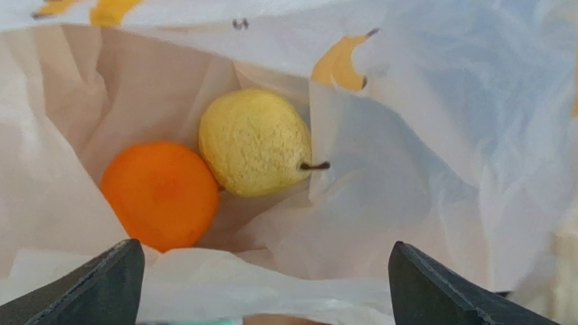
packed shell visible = False
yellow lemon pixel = [254, 142]
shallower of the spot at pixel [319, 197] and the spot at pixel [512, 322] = spot at pixel [512, 322]
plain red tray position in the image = No plain red tray visible
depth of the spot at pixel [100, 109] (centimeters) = 33.0
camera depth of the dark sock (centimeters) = Not in the image
